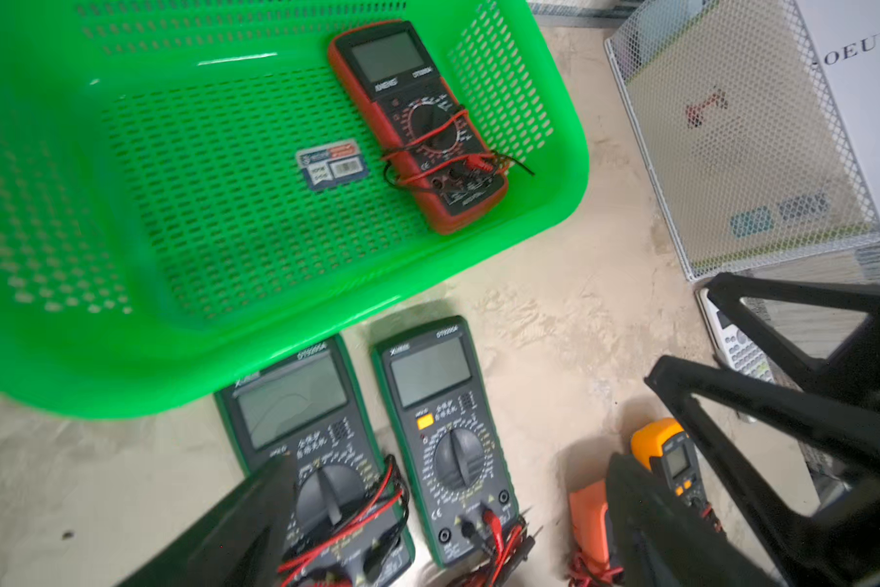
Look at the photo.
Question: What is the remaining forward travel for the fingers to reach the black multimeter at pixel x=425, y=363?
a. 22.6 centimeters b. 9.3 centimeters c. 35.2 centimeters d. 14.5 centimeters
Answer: d. 14.5 centimeters

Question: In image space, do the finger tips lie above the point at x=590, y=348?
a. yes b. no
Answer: b. no

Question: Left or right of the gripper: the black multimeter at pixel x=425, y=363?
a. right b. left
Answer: b. left

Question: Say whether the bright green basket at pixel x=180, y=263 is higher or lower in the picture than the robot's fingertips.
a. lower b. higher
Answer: b. higher

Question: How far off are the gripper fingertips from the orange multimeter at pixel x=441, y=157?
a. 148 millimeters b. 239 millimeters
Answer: b. 239 millimeters

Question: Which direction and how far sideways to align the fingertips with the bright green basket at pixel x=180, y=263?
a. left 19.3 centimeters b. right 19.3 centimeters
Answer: a. left 19.3 centimeters

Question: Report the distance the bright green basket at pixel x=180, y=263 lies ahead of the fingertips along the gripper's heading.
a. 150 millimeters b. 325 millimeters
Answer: a. 150 millimeters

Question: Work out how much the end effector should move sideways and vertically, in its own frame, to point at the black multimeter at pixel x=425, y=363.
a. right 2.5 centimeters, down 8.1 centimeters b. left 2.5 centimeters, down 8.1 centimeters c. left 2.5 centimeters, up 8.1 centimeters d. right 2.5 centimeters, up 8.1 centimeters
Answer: b. left 2.5 centimeters, down 8.1 centimeters

